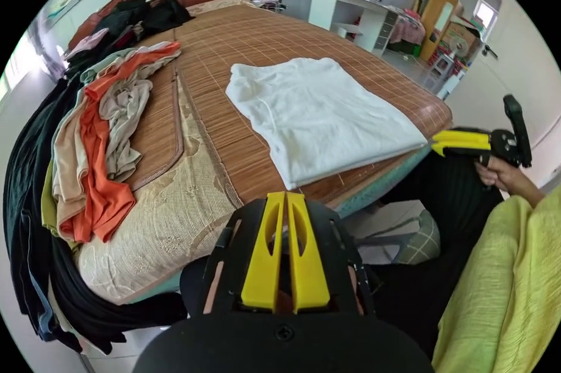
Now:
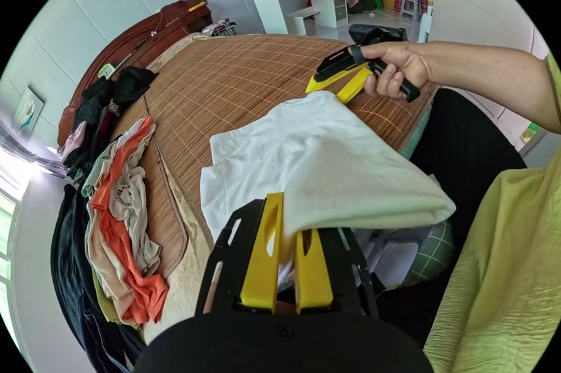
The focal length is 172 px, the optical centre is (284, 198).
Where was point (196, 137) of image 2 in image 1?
[225, 72]
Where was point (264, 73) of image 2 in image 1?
[308, 51]
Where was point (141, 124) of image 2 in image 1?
[167, 44]
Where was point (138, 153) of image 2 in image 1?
[152, 68]
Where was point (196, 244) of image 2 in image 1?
[193, 159]
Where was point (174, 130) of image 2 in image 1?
[201, 60]
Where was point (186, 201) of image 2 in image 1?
[194, 118]
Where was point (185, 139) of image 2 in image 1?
[211, 70]
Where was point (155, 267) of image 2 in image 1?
[126, 175]
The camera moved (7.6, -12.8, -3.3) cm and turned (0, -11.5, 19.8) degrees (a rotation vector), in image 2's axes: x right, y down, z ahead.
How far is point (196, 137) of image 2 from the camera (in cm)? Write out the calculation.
Match in image 1: (225, 72)
Lens distortion: too large to triangulate
Depth by eye: about 53.1 cm
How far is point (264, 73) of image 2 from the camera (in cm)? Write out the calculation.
Match in image 1: (308, 51)
Lens distortion: too large to triangulate
Depth by eye: about 58.2 cm
